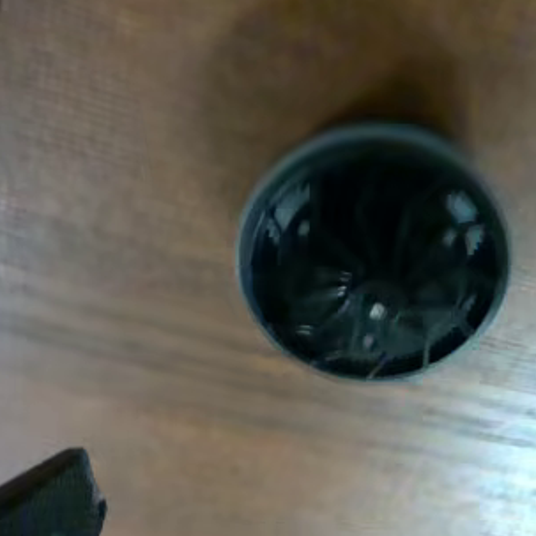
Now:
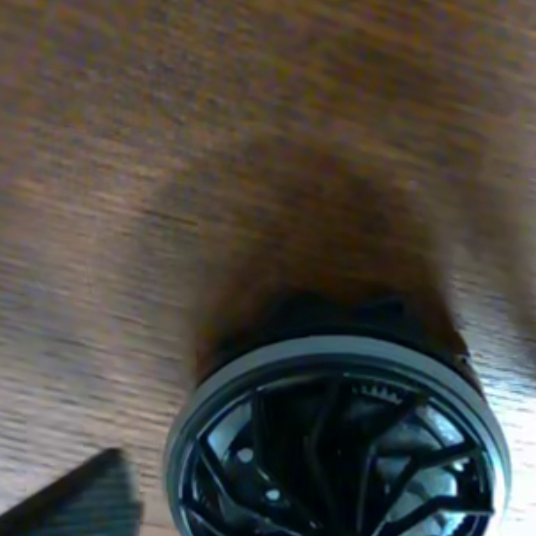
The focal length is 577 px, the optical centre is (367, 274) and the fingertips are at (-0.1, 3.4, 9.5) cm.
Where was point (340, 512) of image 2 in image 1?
[380, 259]
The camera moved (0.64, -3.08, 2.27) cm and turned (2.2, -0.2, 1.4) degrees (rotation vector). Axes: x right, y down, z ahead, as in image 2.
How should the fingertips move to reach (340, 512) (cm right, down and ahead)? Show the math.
Same point in image 1: (380, 259)
Lens distortion: small
With the camera's turn undone = (380, 259) rotated by (-2.2, 0.2, -1.4) degrees = (382, 281)
Disparity in y = 281 - 512 = -231 px
Pixels from centre = 281 - 274 = 7 px
Depth = (focal length * move down - pixels from centre * move ahead) / disparity = (577 * (-3.08) - 7 * 2.27) / (-231) = (-1777.16 - 15.89) / (-231) = -1793.05 / (-231) = 7.8 cm
Right of the camera = (x - centre x) * depth / focal length = (340 - 367) * 7.8 / 577 = -0.4 cm
Down from the camera = (y - centre y) * depth / focal length = (512 - 274) * 7.8 / 577 = 3.2 cm
From the fingertips = (right, down, depth) - fingertips = (-0.4, 3.2, 7.8) - (-0.1, 3.4, 9.5) = (-0.3, -0.2, -1.7) cm
Between the fingers? yes
